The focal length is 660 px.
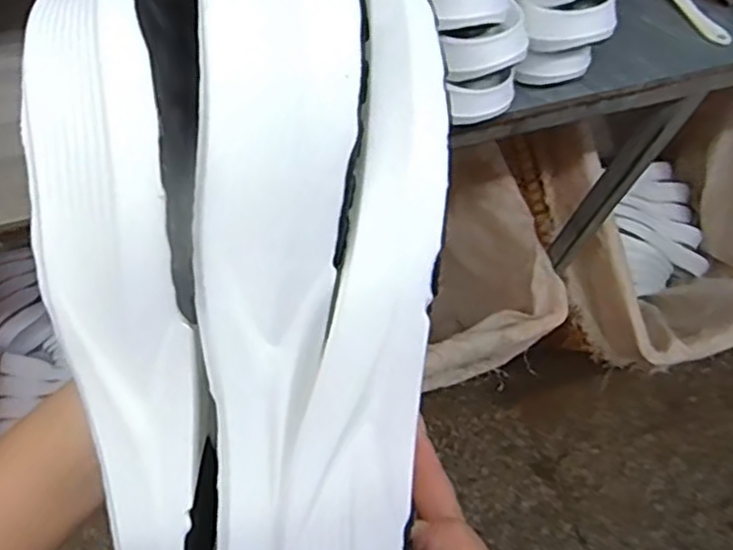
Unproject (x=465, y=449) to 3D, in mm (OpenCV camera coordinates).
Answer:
(202, 364, 1471)

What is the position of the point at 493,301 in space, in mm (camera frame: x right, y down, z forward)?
(210, 42, 1166)

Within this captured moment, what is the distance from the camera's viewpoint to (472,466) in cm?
145.6

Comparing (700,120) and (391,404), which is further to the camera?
(700,120)

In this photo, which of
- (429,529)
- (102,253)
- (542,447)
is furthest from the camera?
(542,447)

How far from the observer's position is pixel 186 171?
16.5 cm

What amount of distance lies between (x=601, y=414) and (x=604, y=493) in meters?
0.160

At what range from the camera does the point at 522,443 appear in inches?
57.94

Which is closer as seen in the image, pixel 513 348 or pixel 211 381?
pixel 211 381

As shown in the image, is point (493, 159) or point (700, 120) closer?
point (493, 159)

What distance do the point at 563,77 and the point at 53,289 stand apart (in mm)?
569

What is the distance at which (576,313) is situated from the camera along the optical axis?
114.5cm

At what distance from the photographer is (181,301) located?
0.612 ft

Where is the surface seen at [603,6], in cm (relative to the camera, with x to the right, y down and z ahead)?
(20.3, -23.3, 58.3)

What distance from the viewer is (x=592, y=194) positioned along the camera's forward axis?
91.7cm

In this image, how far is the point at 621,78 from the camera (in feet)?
2.199

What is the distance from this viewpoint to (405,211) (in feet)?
0.611

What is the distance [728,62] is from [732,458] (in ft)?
3.554

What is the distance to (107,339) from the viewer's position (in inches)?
7.42

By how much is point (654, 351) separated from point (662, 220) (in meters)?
0.473

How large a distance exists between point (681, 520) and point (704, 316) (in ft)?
1.613

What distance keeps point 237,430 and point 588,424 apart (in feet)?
4.603

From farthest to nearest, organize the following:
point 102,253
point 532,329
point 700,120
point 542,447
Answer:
1. point 542,447
2. point 700,120
3. point 532,329
4. point 102,253
